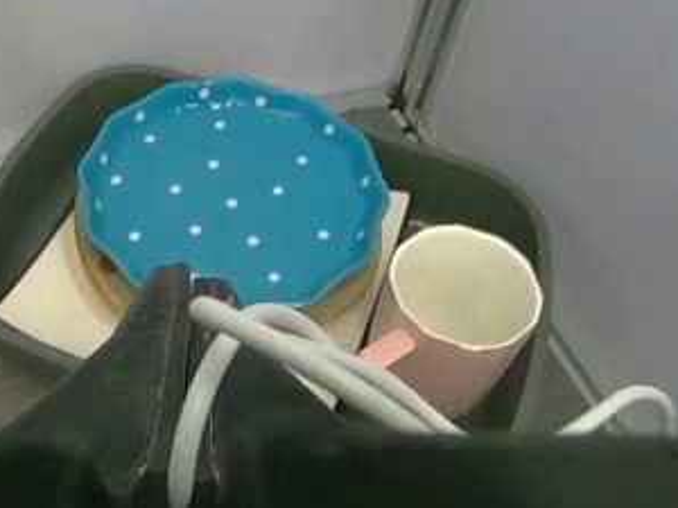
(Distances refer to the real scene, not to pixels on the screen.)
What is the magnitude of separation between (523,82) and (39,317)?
386 mm

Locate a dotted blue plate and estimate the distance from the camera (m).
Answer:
[236,186], 0.576 m

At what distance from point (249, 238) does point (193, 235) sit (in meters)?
0.035

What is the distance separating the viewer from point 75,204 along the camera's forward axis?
0.588m

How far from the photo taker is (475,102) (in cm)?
72.7

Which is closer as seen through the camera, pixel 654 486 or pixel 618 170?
pixel 654 486

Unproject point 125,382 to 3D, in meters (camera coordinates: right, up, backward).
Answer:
(-0.023, -0.014, -0.095)

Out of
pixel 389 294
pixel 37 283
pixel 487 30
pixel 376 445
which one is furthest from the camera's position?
pixel 487 30

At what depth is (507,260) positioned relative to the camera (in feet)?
1.675

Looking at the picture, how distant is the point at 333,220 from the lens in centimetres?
57.1

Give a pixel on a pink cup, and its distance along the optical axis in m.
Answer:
(462, 301), 0.501 m

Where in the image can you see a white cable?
[195, 412]

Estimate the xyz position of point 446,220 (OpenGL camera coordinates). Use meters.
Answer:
(0.075, 0.025, -0.651)

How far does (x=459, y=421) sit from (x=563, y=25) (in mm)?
273

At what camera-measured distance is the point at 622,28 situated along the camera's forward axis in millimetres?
572

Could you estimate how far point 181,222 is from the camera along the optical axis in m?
0.551

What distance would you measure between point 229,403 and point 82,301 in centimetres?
46.8

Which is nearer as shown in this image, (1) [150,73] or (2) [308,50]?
(1) [150,73]

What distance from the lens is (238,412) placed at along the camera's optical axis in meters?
0.089

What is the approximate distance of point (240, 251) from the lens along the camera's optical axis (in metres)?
0.545
